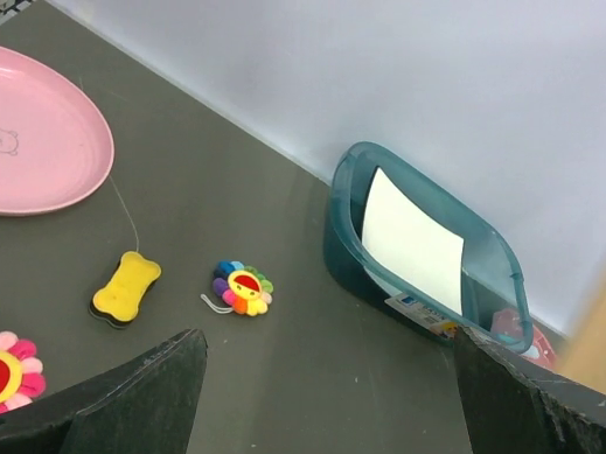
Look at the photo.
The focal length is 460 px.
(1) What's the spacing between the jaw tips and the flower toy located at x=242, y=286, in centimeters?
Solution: 35
